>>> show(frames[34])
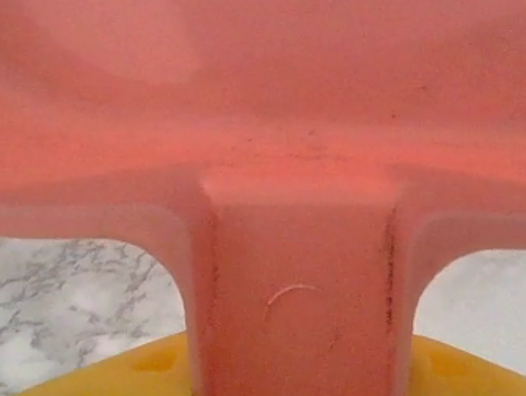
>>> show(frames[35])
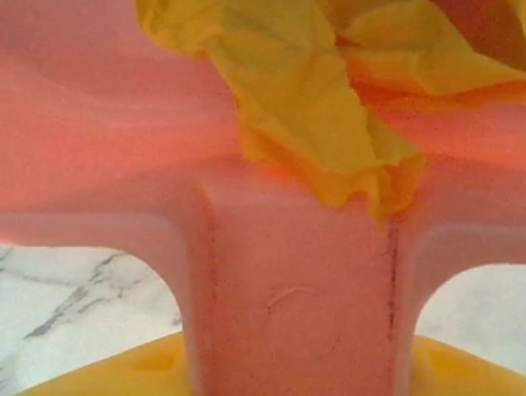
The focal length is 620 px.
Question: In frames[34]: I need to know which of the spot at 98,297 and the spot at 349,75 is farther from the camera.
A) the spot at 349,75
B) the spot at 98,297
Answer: B

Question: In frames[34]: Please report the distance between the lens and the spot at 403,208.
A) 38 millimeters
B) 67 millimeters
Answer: B

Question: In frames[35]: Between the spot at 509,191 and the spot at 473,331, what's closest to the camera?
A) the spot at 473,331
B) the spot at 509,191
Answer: B

